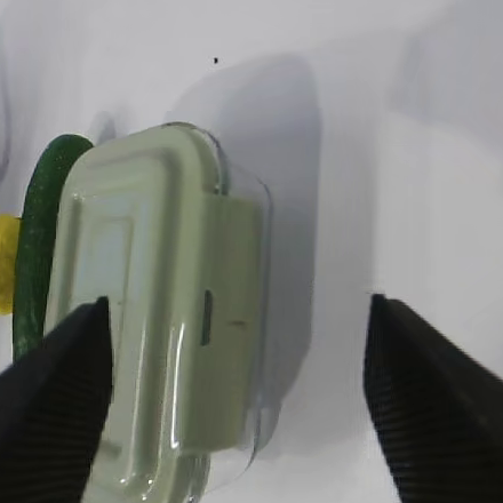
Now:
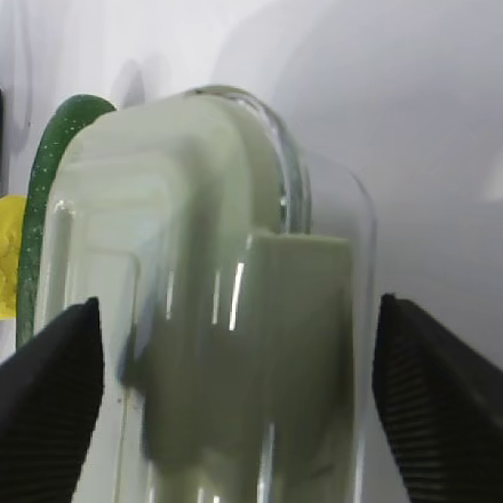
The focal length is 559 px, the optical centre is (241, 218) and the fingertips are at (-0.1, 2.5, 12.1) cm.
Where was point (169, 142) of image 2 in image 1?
[152, 151]
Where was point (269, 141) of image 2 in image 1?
[211, 151]
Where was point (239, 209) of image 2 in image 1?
[195, 184]
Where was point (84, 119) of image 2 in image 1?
[71, 151]
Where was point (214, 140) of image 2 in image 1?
[180, 149]
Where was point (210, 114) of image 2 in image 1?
[178, 135]
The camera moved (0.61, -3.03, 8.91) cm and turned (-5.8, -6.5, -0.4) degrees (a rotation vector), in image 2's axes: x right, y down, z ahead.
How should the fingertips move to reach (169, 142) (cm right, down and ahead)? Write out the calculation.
In image 1: (152, 151)
Lens distortion: small
Without the rotation = (152, 151) rotated by (5.8, 6.5, 0.4) degrees = (216, 93)
Shift in y = 93 - 142 = -49 px
Pixels from centre = 93 - 218 = -125 px
Depth = (focal length * move down - pixels from centre * move ahead) / shift = (559 * (-3.03) - (-125) * 8.91) / (-49) = (-1693.77 - (-1113.75)) / (-49) = -580.02 / (-49) = 11.8 cm
Right of the camera = (x - centre x) * depth / focal length = (169 - 241) * 11.8 / 559 = -1.5 cm
Down from the camera = (y - centre y) * depth / focal length = (142 - 218) * 11.8 / 559 = -1.6 cm
From the fingertips = (right, down, depth) - fingertips = (-1.5, -1.6, 11.8) - (-0.1, 2.5, 12.1) = (-1.4, -4.1, -0.3) cm
Is that point where the fingertips would close? no
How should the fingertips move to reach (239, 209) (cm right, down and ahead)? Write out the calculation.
In image 1: (195, 184)
Lens distortion: small
Without the rotation = (195, 184) rotated by (5.8, 6.5, 0.4) degrees = (259, 127)
Shift in y = 127 - 209 = -82 px
Pixels from centre = 127 - 218 = -91 px
Depth = (focal length * move down - pixels from centre * move ahead) / shift = (559 * (-3.03) - (-91) * 8.91) / (-82) = (-1693.77 - (-810.81)) / (-82) = -882.96 / (-82) = 10.8 cm
Right of the camera = (x - centre x) * depth / focal length = (239 - 241) * 10.8 / 559 = 0.0 cm
Down from the camera = (y - centre y) * depth / focal length = (209 - 218) * 10.8 / 559 = -0.2 cm
From the fingertips = (right, down, depth) - fingertips = (0.0, -0.2, 10.8) - (-0.1, 2.5, 12.1) = (0.1, -2.7, -1.3) cm
Is that point where the fingertips would close? no
